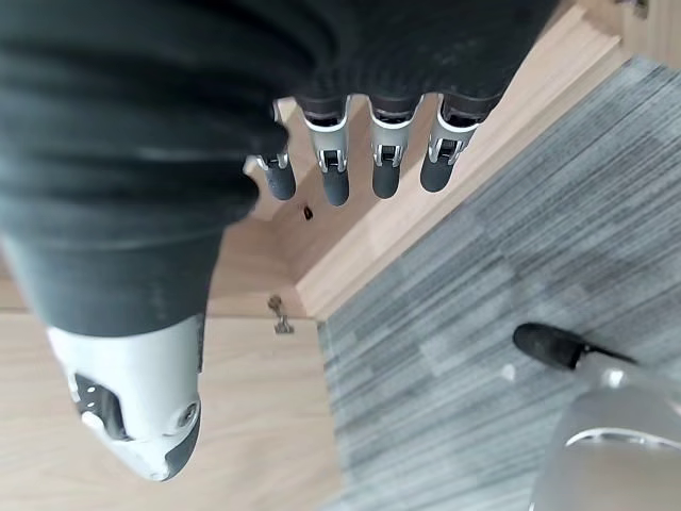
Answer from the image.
Prompt: Tell me the distance from the camera to pixel 298,426. Measure in cm.
Response: 73.6 cm from the camera.

Prompt: Tell me whether pixel 177,99 is closer to the camera than pixel 491,411. Return a boolean.
Response: True

Prompt: Guess how far pixel 117,363 is from the lens. Measure in cm.
Response: Somewhere near 4.8 cm.

